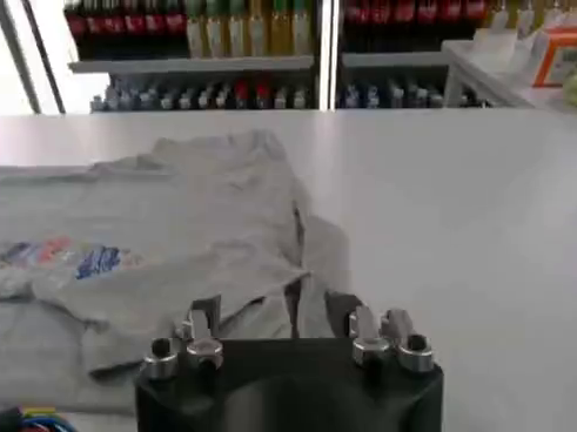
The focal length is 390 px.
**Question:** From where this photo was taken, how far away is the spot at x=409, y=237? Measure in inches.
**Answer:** 15.0 inches

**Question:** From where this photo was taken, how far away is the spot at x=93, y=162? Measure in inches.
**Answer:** 20.6 inches

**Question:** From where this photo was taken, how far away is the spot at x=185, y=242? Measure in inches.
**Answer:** 14.7 inches

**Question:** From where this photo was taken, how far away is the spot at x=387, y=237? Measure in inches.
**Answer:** 15.0 inches

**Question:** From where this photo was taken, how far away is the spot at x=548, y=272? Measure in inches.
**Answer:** 13.4 inches

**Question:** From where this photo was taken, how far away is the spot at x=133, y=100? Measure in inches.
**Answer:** 57.1 inches

